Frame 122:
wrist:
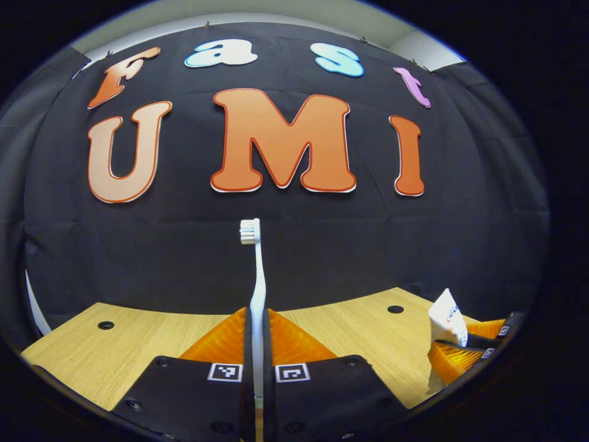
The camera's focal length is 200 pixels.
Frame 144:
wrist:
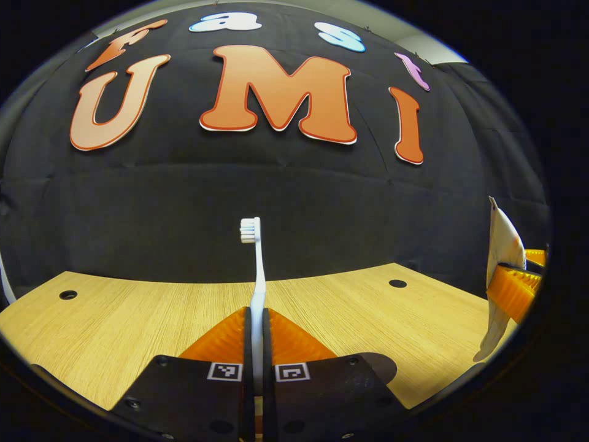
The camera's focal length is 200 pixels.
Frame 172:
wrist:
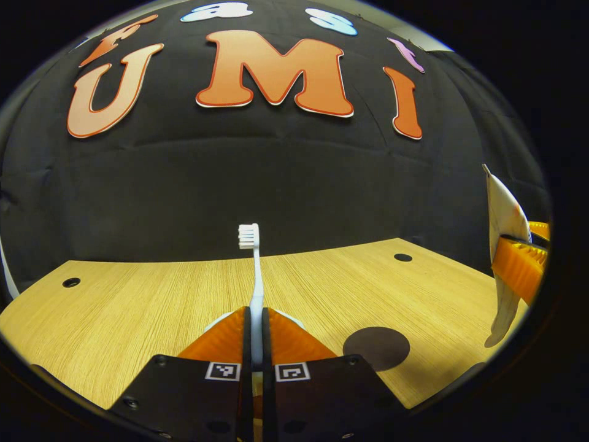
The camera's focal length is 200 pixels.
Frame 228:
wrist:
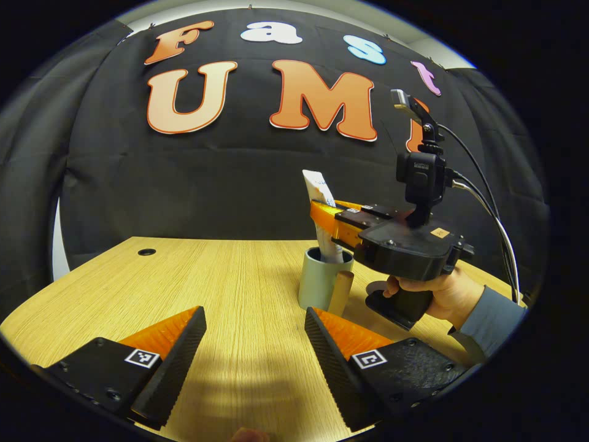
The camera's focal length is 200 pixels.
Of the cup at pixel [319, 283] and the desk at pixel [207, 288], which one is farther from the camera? the desk
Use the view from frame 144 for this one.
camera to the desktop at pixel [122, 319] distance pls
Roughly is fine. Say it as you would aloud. two hundred twenty-seven millimetres
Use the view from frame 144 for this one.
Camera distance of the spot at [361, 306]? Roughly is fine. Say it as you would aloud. four hundred thirteen millimetres
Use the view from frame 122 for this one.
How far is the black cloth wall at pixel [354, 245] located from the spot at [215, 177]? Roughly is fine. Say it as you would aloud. four hundred sixty-seven millimetres
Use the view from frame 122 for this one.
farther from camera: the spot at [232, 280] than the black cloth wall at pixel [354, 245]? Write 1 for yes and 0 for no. 0
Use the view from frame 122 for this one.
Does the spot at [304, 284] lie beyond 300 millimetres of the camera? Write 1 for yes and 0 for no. 1
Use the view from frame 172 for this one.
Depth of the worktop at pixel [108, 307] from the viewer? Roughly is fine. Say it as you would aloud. two hundred nine millimetres
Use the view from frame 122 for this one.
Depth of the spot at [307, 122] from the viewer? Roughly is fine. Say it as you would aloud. four hundred ninety-one millimetres
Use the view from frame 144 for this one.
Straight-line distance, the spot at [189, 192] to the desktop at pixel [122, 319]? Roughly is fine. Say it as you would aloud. three hundred fifty-five millimetres
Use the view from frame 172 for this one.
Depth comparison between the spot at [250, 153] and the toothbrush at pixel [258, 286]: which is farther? the spot at [250, 153]
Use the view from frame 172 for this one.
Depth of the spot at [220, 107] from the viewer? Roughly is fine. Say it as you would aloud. three hundred forty-five millimetres
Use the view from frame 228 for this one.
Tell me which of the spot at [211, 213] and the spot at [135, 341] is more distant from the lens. the spot at [211, 213]
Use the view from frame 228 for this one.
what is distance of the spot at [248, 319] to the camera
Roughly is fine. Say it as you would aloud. two hundred eighty-four millimetres
